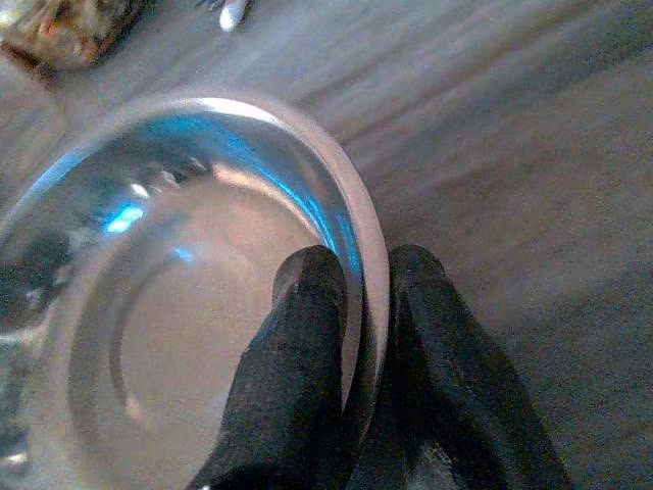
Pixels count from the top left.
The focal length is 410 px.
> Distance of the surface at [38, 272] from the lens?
15.9 cm
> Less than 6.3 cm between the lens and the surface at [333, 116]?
no
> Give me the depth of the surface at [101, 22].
33.4 cm
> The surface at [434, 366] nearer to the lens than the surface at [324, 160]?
yes
